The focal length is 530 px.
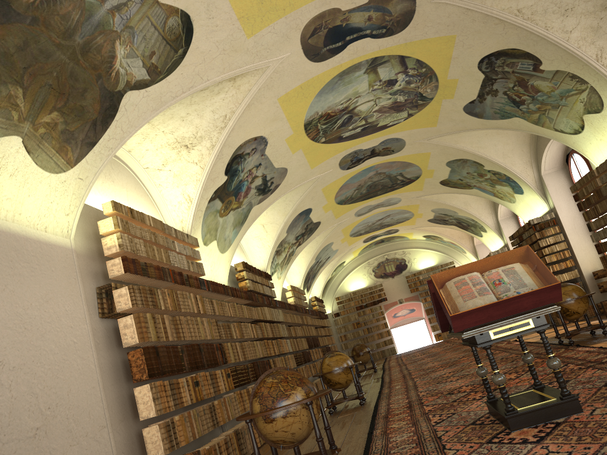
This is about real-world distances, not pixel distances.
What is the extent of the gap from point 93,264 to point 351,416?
621 cm

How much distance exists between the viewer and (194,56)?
904 cm

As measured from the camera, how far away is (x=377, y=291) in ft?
118

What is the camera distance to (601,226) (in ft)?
44.5

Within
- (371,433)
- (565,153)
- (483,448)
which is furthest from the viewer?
(565,153)

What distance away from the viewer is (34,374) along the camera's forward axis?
6336 mm

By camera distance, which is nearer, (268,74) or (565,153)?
(268,74)

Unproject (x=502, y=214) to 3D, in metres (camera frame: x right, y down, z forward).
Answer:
(10.05, -1.20, 26.49)

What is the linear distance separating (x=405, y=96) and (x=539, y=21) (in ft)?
13.6

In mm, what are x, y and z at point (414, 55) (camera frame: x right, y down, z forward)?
(2624, -4299, 12408)

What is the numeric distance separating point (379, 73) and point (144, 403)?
30.4 ft

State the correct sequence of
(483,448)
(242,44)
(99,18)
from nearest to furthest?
(483,448)
(99,18)
(242,44)

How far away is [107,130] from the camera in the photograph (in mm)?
8411

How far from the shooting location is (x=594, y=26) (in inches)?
438

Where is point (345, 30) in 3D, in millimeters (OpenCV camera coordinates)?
(868, -4251, 10760)

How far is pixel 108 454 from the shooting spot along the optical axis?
7279mm

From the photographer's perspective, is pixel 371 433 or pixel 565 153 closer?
pixel 371 433

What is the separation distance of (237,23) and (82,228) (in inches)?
172

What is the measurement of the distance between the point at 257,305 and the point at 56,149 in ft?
35.1

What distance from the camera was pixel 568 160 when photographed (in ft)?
60.6

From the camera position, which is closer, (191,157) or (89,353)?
(89,353)

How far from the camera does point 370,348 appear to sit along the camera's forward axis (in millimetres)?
35469

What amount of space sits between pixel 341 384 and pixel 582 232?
36.5ft
